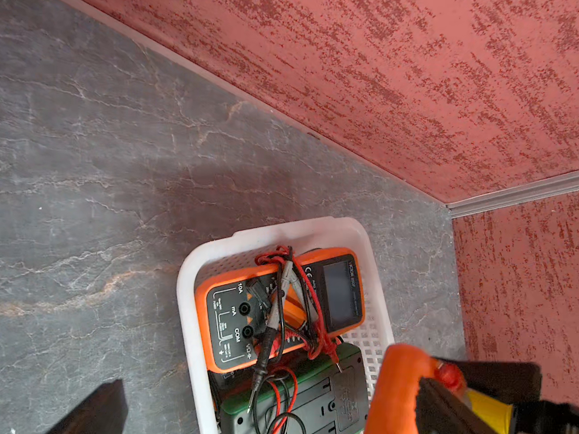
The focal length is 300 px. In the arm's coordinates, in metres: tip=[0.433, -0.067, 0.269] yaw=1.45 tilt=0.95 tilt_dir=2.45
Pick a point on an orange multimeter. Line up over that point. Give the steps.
Orange multimeter: pixel (233, 298)
Where the gripper would land: (110, 344)
Offset right in the picture ~ 0.070 m
Offset up in the picture ~ 0.038 m
Picture right, in the arm's axes = (cos(yaw), sin(yaw)) = (cos(1.45), sin(1.45)) = (0.121, 0.993)
Picture up, in the arm's axes = (-sin(yaw), cos(yaw)) = (-0.993, 0.121)
Move = offset right * picture right + offset up * picture up = 0.070 * (0.121, 0.993) + 0.038 * (-0.993, 0.121) = (-0.029, 0.074) m
New position = tip + move = (0.433, -0.067) + (-0.029, 0.074) = (0.404, 0.007) m
Length of the move = sqrt((-0.029)**2 + 0.074**2) = 0.079 m
Already lined up (within 0.02 m)? 0.079 >= 0.02, so no
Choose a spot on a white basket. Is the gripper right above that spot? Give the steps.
White basket: pixel (228, 253)
Where the gripper would land: (110, 344)
Offset right in the picture ~ 0.067 m
Offset up in the picture ~ 0.075 m
Picture right, in the arm's axes = (cos(yaw), sin(yaw)) = (cos(1.45), sin(1.45)) = (0.121, 0.993)
Picture up, in the arm's axes = (-sin(yaw), cos(yaw)) = (-0.993, 0.121)
Move = offset right * picture right + offset up * picture up = 0.067 * (0.121, 0.993) + 0.075 * (-0.993, 0.121) = (-0.066, 0.076) m
New position = tip + move = (0.433, -0.067) + (-0.066, 0.076) = (0.367, 0.009) m
Length of the move = sqrt((-0.066)**2 + 0.076**2) = 0.101 m
Lined up (within 0.02 m)? 0.101 >= 0.02, so no
